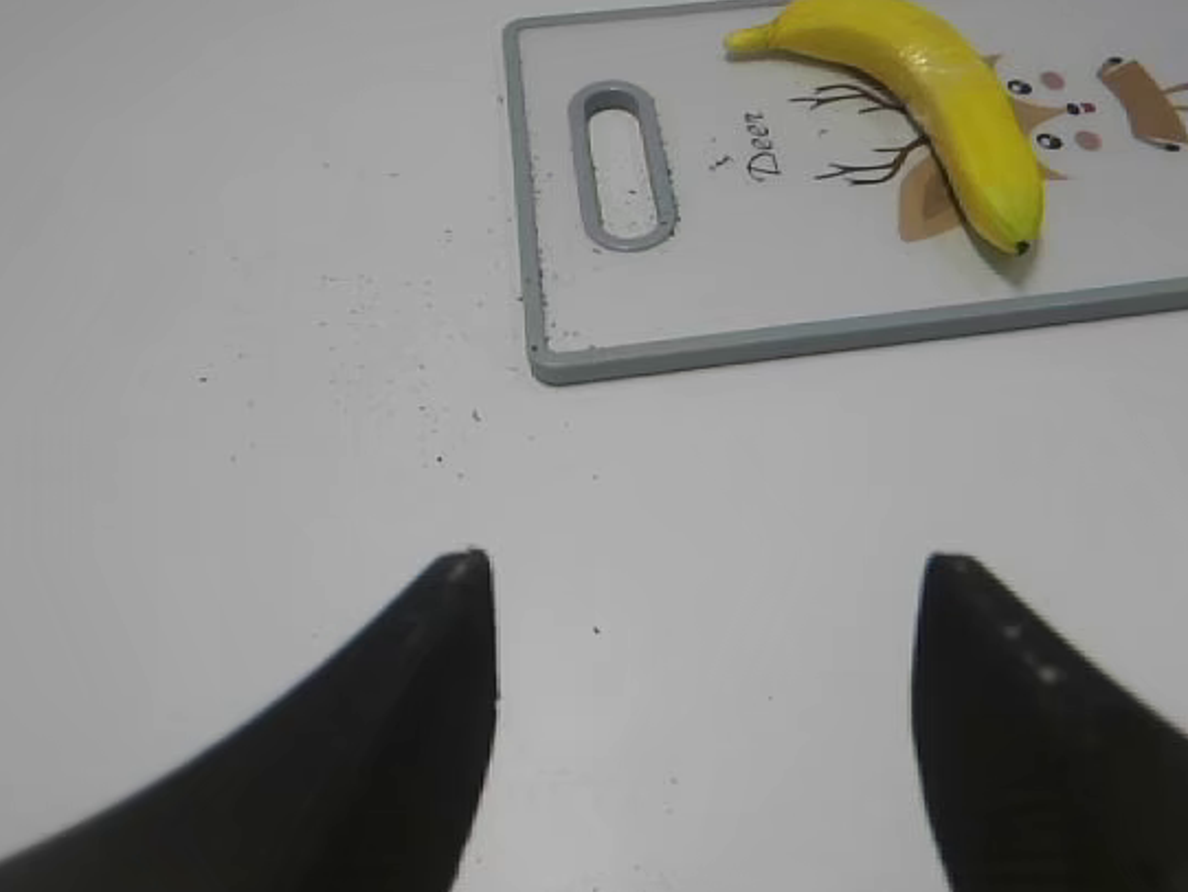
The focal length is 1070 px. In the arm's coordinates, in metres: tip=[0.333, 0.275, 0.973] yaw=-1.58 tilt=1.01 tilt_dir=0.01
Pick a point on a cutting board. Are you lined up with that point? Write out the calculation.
Cutting board: at (703, 324)
Spot straight below the gripper: below the picture
Offset right in the picture ≈ 0.000 m
Offset up in the picture ≈ 0.218 m
Picture right, in the arm's axes = (cos(yaw), sin(yaw)) = (cos(-1.58), sin(-1.58)) = (-0.009, -1.000)
Picture up, in the arm's axes = (-sin(yaw), cos(yaw)) = (1.000, -0.009)
Move = offset right * picture right + offset up * picture up = 0.000 * (-0.009, -1.000) + 0.218 * (1.000, -0.009) = (0.218, -0.002) m
Target = tip + move = (0.333, 0.275) + (0.218, -0.002) = (0.551, 0.273) m
Length of the move = sqrt(0.218^2 + (-0.002)^2) = 0.218 m
Lined up (within 0.02 m)? 0.218 >= 0.02, so no
